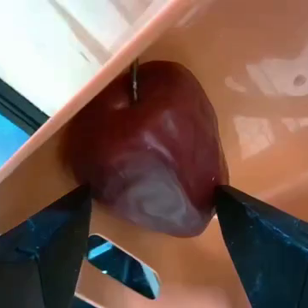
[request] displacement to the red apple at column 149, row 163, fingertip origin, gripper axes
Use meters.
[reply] Left by 0.006 m, up by 0.020 m, back by 0.009 m.
